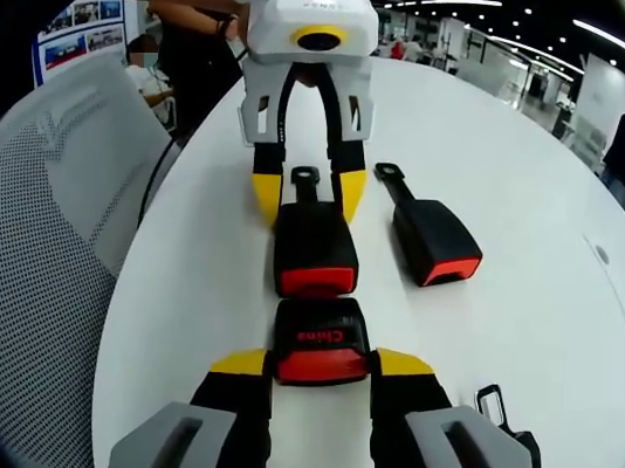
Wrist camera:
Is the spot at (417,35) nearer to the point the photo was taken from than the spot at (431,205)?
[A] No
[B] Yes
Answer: [A] No
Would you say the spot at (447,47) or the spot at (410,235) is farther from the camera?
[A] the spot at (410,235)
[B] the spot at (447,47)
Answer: [B] the spot at (447,47)
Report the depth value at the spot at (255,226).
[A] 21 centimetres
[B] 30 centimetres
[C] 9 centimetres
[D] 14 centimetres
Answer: [A] 21 centimetres
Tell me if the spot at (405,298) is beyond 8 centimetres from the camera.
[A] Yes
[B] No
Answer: [A] Yes
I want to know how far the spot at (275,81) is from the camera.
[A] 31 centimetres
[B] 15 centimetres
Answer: [B] 15 centimetres
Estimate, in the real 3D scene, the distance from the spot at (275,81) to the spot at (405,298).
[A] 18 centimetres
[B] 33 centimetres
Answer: [A] 18 centimetres
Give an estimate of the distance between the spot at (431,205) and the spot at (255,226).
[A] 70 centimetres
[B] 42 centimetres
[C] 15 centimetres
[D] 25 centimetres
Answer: [C] 15 centimetres
